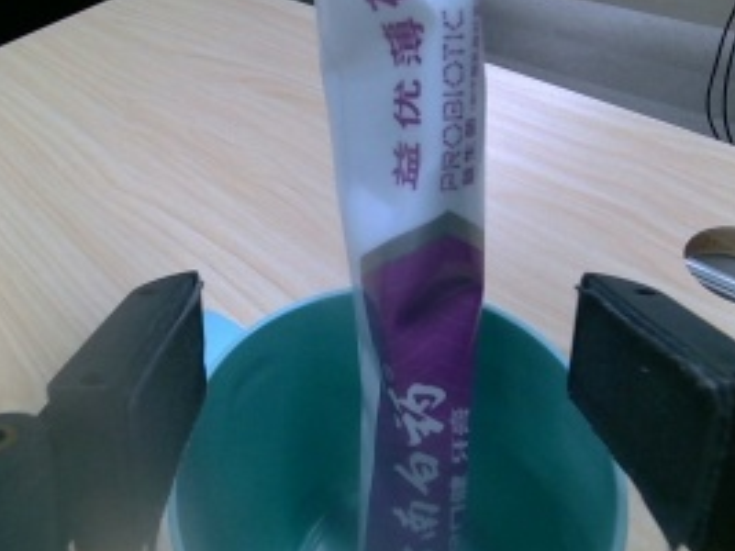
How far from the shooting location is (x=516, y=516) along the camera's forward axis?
0.537 ft

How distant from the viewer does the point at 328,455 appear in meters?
0.187

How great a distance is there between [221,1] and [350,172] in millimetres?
482

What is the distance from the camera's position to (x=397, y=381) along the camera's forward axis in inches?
4.53

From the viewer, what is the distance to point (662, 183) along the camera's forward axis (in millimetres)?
316

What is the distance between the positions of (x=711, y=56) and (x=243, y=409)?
5.329ft

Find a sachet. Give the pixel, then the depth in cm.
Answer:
(414,221), 10.6 cm

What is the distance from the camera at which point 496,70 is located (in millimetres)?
406

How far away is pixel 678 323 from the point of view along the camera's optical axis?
0.267 ft

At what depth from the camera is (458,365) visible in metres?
0.116

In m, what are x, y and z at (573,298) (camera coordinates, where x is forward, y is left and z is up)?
(0.269, -0.091, -0.010)

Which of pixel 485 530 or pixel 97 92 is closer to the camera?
pixel 485 530

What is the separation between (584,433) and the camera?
107mm

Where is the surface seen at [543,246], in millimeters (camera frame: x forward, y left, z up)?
(292, -84, 14)

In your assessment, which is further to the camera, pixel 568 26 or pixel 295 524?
pixel 568 26

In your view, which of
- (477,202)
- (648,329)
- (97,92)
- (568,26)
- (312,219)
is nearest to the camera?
(648,329)

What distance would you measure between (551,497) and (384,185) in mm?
88

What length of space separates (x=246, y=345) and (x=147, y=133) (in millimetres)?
294
